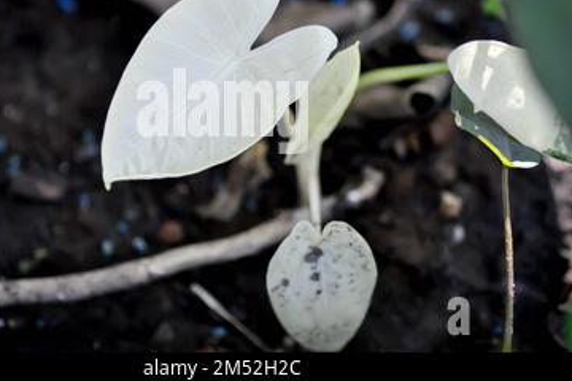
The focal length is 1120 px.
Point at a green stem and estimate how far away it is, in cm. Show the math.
Pixel: (507, 265)
Opposite edges: (504, 165), (509, 351)
Span in pixels = sqrt((509 - 504)**2 + (351 - 165)**2) = 186 px
True span ~ 7.7 cm
Distance from the camera = focal length * true span / span in pixels = 1120 * 7.7 / 186 = 46.4 cm
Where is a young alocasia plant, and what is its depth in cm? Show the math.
Pixel: (315, 253)
Opposite edges: (318, 348), (328, 62)
Span in pixels = sqrt((328 - 318)**2 + (348 - 62)**2) = 286 px
True span ~ 11.6 cm
Distance from the camera = focal length * true span / span in pixels = 1120 * 11.6 / 286 = 45.4 cm
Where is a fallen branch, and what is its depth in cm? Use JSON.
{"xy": [108, 273], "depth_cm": 51.2}
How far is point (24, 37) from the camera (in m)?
0.61
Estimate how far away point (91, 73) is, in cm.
60.3
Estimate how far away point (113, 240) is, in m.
0.55
